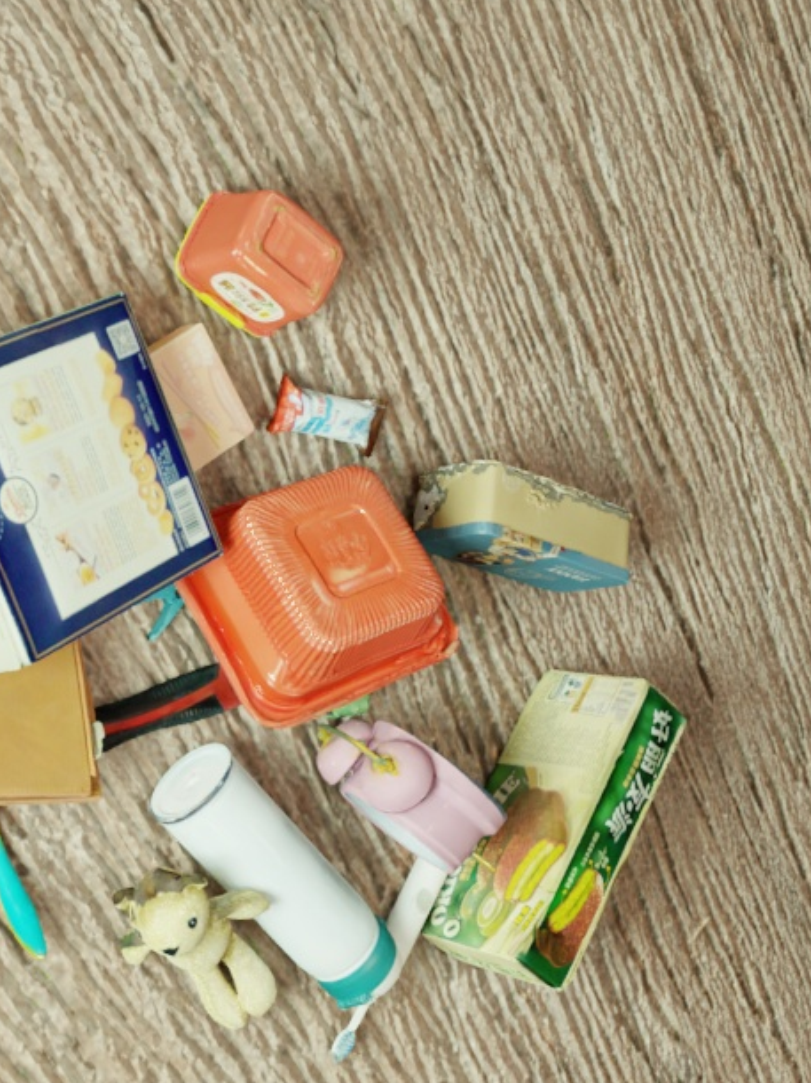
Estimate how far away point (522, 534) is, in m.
1.216
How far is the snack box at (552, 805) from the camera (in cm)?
124.6
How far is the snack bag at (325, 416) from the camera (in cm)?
117.0
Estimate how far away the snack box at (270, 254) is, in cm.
110.3
